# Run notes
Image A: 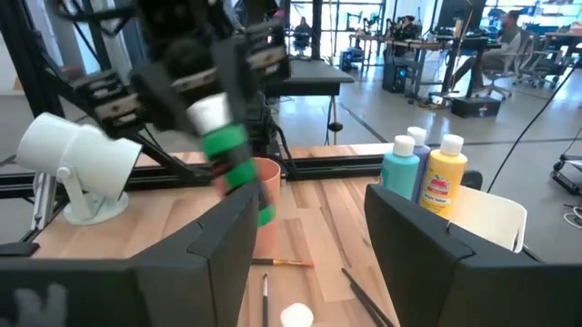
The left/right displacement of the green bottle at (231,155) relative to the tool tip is 1.9 inches to the left.
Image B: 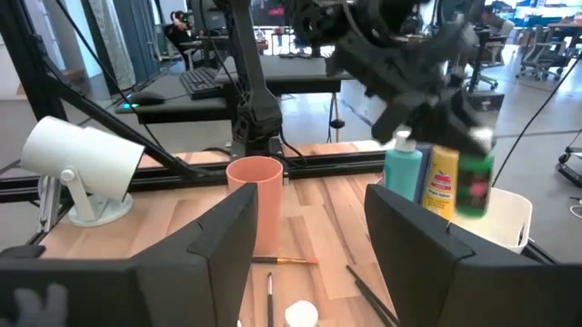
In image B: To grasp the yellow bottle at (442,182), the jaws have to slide right.
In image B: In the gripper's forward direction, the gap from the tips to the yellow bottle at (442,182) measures 11.6 inches.
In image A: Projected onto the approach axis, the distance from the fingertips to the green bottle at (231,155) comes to 3.6 inches.
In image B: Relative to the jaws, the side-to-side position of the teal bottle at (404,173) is 5.9 inches to the right.
